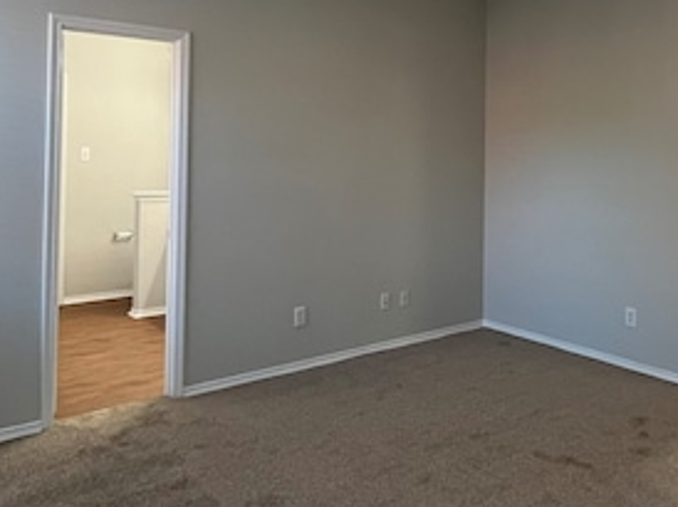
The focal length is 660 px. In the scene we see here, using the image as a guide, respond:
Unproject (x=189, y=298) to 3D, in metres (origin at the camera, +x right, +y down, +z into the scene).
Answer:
(-0.85, 0.22, 4.07)

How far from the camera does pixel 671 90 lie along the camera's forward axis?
13.2 ft

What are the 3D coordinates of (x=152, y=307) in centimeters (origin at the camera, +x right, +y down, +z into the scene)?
(-160, 41, 613)

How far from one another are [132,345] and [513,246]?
2984 mm

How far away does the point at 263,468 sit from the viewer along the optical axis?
10.6 ft

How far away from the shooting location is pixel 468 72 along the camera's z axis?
5.16 meters

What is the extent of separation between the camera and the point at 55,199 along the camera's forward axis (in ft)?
11.5

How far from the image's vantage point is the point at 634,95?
423 cm

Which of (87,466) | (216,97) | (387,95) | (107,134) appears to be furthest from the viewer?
(107,134)

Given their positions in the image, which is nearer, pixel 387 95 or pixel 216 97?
pixel 216 97

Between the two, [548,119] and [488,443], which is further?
[548,119]

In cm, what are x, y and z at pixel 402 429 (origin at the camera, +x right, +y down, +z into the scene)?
(35, 86, 361)

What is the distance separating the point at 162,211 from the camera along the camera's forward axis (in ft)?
19.7

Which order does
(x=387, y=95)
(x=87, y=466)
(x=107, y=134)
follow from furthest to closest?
(x=107, y=134)
(x=387, y=95)
(x=87, y=466)

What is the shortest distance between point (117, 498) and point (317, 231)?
2048mm

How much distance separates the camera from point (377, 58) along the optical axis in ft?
15.2

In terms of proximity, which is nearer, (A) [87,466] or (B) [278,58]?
(A) [87,466]

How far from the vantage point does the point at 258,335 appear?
438 centimetres

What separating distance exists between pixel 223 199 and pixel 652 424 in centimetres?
272

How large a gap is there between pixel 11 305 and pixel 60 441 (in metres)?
0.71

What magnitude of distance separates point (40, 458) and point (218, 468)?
0.85 m

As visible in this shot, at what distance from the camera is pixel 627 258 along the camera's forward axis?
174 inches

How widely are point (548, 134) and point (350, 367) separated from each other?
2222 millimetres
